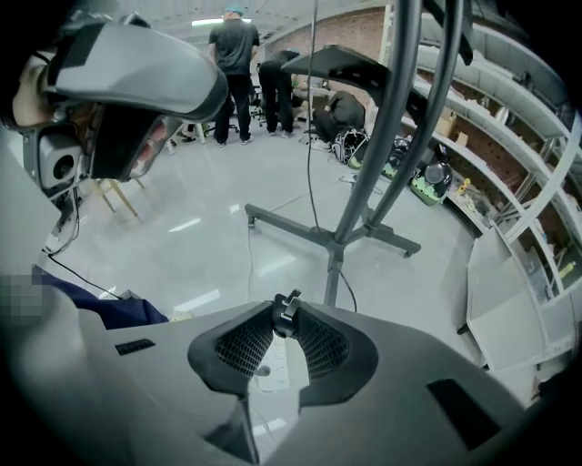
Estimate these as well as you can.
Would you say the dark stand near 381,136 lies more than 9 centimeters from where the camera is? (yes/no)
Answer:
Yes
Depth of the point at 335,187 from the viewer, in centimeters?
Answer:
It's 93.8 centimeters away.
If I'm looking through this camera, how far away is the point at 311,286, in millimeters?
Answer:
It's 510 millimeters away.
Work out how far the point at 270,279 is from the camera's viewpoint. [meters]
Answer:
Around 0.520 meters.
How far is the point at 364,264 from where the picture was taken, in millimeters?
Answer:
That's 581 millimeters.
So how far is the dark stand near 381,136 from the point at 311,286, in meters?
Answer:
Just about 0.506 meters.
